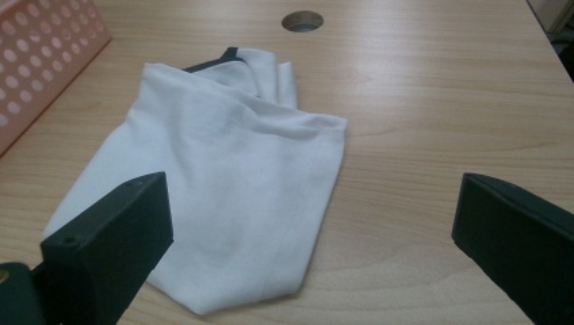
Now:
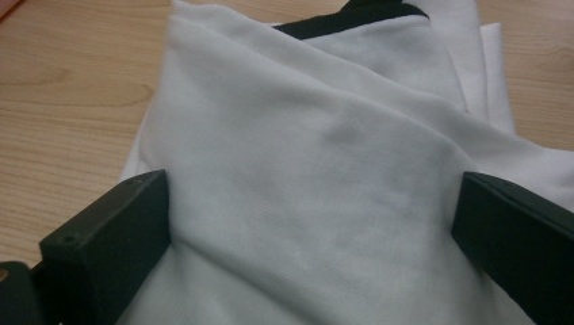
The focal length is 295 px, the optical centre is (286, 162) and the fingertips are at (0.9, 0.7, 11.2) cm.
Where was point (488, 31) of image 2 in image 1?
[284, 65]
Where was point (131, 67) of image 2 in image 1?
[128, 97]
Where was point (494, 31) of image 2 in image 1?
[287, 65]
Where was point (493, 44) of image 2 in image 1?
[286, 70]
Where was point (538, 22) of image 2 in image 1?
[339, 55]
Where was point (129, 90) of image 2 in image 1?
[125, 107]
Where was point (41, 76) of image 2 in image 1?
[87, 105]
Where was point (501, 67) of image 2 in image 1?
[290, 80]
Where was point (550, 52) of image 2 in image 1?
[340, 69]
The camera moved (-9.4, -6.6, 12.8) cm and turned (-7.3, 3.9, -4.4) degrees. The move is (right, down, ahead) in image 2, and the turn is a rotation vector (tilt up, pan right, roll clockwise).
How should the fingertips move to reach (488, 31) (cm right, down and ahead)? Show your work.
In image 1: (284, 65)
Lens distortion: small
With the camera's turn undone = (284, 65) rotated by (7.3, -3.9, 4.4) degrees = (273, 20)
Disparity in x = 273 − 488 = -215 px
Pixels from centre = 273 − 286 = -13 px
Depth = (focal length × move right − pixels from centre × move ahead) / disparity = (295 × (-9.4) − (-13) × 12.8) / (-215) = (-2773 − (-166.4)) / (-215) = -2606.6 / (-215) = 12.1 cm
Right of the camera = (x − centre x) × depth / focal length = (488 − 286) × 12.1 / 295 = 8.3 cm
Down from the camera = (y − centre y) × depth / focal length = (31 − 162) × 12.1 / 295 = -5.4 cm
From the fingertips = (right, down, depth) − fingertips = (8.3, -5.4, 12.1) − (0.9, 0.7, 11.2) = (7.4, -6.1, 0.9) cm
If I closed now, would that point be between the fingertips? no
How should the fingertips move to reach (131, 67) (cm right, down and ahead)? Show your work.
In image 1: (128, 97)
Lens distortion: small
With the camera's turn undone = (128, 97) rotated by (7.3, -3.9, 4.4) degrees = (101, 39)
Disparity in x = 101 − 131 = -30 px
Pixels from centre = 101 − 286 = -185 px
Depth = (focal length × move right − pixels from centre × move ahead) / disparity = (295 × (-9.4) − (-185) × 12.8) / (-30) = (-2773 − (-2368)) / (-30) = -405 / (-30) = 13.5 cm
Right of the camera = (x − centre x) × depth / focal length = (131 − 286) × 13.5 / 295 = -7.1 cm
Down from the camera = (y − centre y) × depth / focal length = (67 − 162) × 13.5 / 295 = -4.3 cm
From the fingertips = (right, down, depth) − fingertips = (-7.1, -4.3, 13.5) − (0.9, 0.7, 11.2) = (-8.0, -5.0, 2.3) cm
If I closed now, would that point be between the fingertips? no
